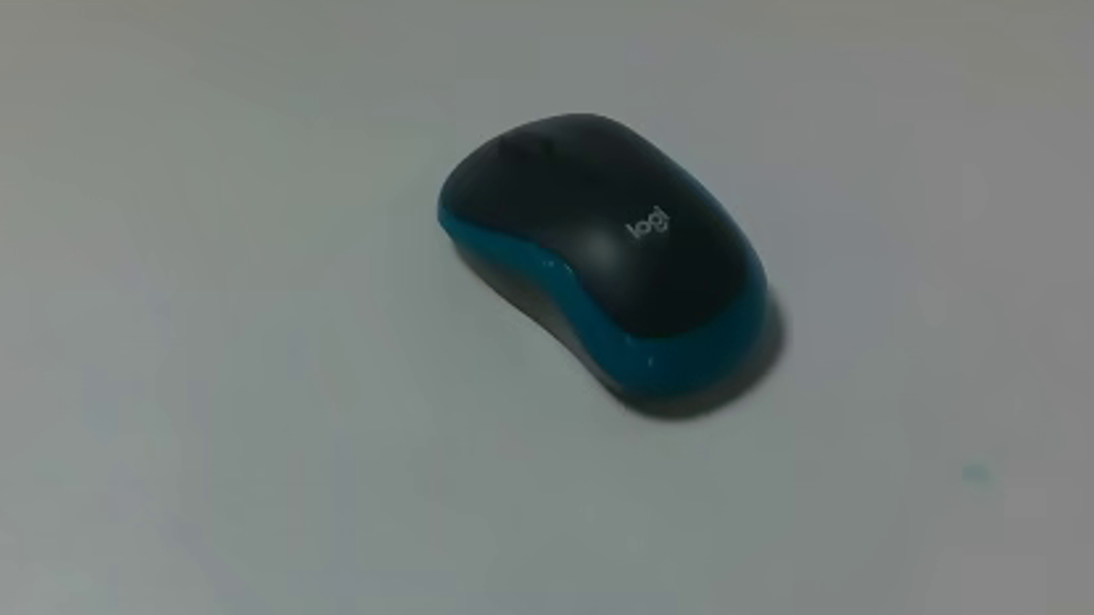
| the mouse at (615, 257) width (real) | 5cm. |
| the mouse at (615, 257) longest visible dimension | 9cm. |
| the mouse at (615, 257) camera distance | 39cm. |
